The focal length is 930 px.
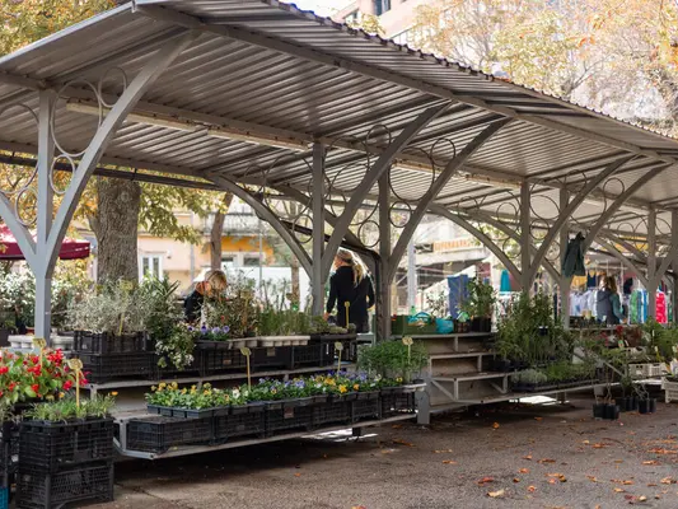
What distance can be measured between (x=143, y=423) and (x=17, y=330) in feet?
49.4

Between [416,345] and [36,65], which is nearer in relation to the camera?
[36,65]

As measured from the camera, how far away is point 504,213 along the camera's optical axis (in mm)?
17933

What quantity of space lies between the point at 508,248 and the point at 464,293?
59.1 ft

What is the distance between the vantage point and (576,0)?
92.0ft

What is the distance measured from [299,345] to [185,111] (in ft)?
8.58

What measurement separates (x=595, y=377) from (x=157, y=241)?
1278 inches

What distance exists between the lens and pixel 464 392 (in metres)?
11.5

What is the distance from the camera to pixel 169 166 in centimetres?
1173

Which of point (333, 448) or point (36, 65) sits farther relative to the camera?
point (333, 448)

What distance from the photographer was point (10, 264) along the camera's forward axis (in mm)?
23362

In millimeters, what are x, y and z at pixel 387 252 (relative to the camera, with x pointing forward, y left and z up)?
(11299, -589, 23)

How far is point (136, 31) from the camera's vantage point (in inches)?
272

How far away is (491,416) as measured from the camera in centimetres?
1210

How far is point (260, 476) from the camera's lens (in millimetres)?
7927

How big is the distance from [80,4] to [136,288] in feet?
22.2

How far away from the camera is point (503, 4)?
100.0ft

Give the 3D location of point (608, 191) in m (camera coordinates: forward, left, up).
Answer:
(16.22, -4.71, 1.10)

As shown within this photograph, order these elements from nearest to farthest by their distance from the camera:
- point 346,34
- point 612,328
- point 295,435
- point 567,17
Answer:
point 346,34
point 295,435
point 612,328
point 567,17

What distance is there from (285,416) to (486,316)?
481cm

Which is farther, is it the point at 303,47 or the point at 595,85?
the point at 595,85

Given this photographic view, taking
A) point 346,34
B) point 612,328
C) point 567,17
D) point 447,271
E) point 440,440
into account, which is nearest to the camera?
point 346,34

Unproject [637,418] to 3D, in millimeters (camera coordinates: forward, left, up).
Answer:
(11943, -3844, -2102)
